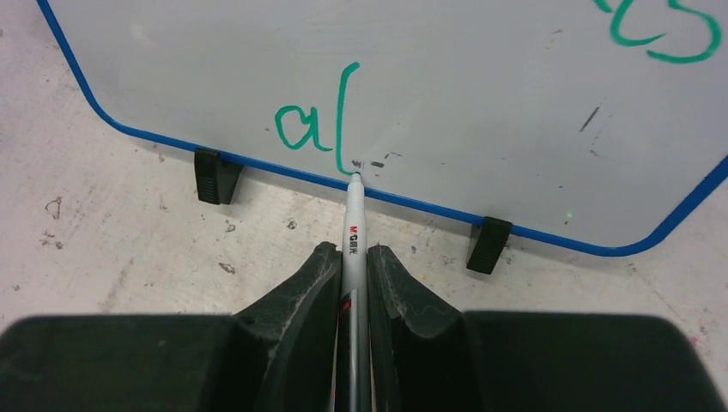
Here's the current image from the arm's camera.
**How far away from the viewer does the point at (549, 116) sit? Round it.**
0.14 metres

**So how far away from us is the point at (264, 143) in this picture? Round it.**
0.19 metres

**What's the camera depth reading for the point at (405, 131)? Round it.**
0.16 metres

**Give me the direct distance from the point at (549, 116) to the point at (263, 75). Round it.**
0.12 metres

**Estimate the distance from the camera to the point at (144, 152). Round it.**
0.24 metres

